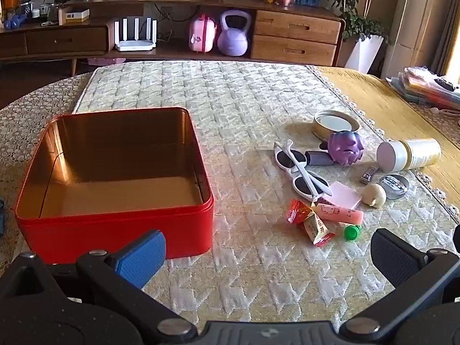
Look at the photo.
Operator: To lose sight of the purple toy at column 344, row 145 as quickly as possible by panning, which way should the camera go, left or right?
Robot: left
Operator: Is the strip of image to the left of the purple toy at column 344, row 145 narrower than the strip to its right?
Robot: no
